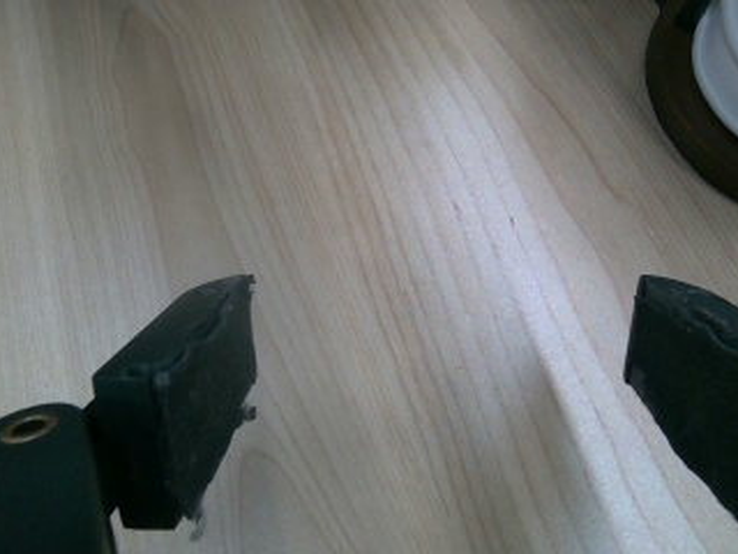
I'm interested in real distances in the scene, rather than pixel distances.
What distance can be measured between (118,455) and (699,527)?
0.436 feet

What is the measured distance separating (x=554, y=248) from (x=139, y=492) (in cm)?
12.3

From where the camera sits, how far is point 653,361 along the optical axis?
8.4cm

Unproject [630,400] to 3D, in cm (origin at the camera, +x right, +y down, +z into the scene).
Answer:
(7.1, 3.4, 13.1)

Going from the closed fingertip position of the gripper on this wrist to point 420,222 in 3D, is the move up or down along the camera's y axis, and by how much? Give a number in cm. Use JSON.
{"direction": "up", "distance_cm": 2.3}

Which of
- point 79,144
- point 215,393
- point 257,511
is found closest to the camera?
point 215,393

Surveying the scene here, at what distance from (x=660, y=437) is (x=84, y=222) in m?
0.18

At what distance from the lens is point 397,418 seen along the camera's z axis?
0.14 meters

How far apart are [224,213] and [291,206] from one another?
0.02 meters

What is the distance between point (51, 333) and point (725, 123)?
0.21m

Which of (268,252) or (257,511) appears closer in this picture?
(257,511)

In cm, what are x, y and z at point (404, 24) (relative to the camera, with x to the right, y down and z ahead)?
(1.3, -9.2, 18.1)

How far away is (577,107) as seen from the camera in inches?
6.37

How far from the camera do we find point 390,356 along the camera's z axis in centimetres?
14.3

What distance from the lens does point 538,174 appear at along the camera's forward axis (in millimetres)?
156

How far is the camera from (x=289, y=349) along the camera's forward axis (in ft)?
0.48

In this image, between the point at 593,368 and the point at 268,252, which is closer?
the point at 593,368

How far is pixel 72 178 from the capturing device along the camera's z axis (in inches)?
6.92

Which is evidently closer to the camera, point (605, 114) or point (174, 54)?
point (605, 114)

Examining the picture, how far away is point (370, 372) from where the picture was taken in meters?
0.14

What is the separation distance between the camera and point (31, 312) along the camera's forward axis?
0.16 m

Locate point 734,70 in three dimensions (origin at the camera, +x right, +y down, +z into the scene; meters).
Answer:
(0.101, -0.057, 0.131)

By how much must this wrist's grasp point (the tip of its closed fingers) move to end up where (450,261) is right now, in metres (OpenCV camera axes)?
(0.009, -0.011, 0.038)

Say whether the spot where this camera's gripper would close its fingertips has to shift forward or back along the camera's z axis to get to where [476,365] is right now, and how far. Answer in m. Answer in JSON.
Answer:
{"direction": "forward", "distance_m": 0.028}

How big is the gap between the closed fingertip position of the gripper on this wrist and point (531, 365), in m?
0.04

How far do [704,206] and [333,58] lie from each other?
13.2 cm

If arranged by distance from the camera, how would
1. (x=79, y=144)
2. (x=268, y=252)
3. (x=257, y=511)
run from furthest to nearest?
1. (x=79, y=144)
2. (x=268, y=252)
3. (x=257, y=511)
